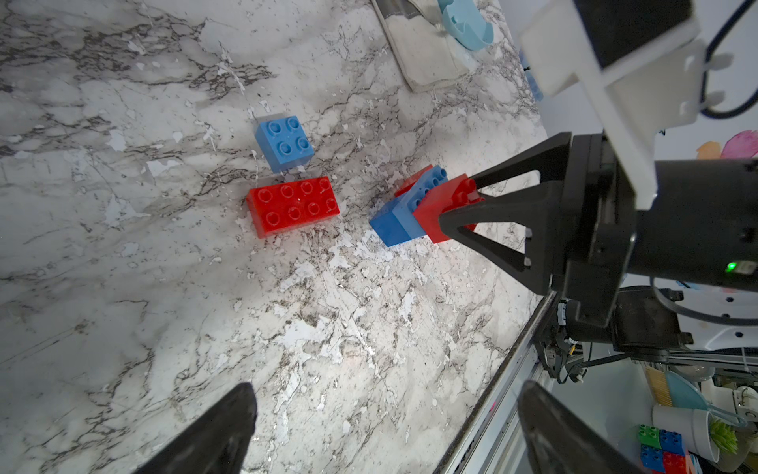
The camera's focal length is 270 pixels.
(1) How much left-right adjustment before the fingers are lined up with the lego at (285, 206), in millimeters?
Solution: 72 mm to the left
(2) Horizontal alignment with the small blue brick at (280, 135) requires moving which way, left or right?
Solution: Left
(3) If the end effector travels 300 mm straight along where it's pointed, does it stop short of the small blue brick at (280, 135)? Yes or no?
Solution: No
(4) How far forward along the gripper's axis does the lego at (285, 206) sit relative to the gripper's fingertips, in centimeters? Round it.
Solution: 13 cm
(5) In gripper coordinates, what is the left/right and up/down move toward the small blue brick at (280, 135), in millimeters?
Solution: 79 mm to the left, then 63 mm up
